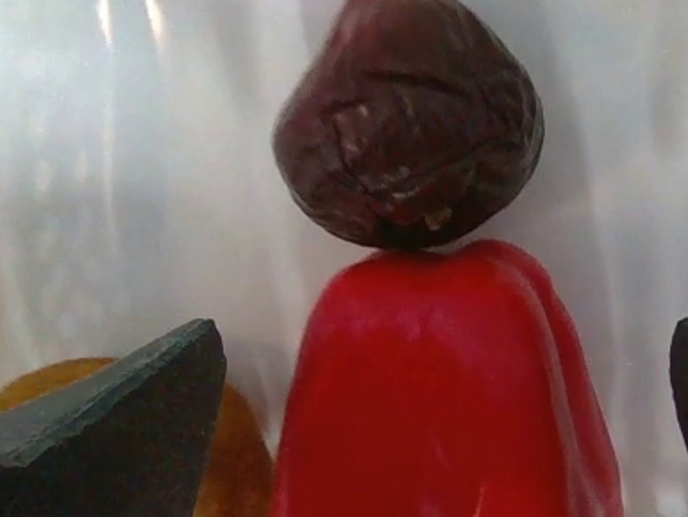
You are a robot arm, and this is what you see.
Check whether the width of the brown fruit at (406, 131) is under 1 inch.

nope

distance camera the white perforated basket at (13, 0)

around 7.1 inches

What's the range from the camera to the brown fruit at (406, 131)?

around 5.1 inches

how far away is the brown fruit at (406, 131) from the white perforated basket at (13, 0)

around 4.5 inches

